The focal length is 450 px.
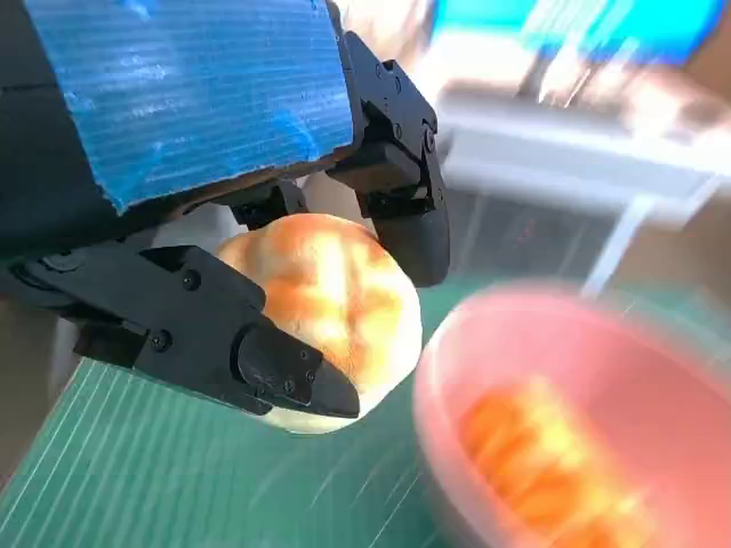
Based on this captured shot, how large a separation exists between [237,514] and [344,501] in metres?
0.064

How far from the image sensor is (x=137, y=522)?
247 mm

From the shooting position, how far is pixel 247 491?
0.271 metres

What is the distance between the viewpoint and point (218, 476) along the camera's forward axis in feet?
0.905

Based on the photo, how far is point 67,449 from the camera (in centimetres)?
27.7

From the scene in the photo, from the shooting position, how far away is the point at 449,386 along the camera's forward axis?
29.0 cm

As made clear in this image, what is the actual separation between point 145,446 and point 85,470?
0.112 ft

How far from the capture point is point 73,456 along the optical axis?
27.3 cm

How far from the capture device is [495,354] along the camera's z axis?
0.311 m

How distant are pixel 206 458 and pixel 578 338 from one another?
0.264 m

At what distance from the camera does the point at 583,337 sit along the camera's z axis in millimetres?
313

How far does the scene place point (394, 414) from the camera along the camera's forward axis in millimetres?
337

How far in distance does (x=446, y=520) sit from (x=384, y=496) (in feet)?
0.131

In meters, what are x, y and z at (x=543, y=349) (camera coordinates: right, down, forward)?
(0.127, 0.052, 0.316)

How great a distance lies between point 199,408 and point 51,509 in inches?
3.83

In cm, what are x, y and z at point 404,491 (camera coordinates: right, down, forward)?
(2.6, 13.7, 28.5)

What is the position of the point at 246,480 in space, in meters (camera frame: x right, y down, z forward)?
(-0.073, 0.126, 0.277)

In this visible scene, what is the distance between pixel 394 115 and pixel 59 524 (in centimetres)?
27.7
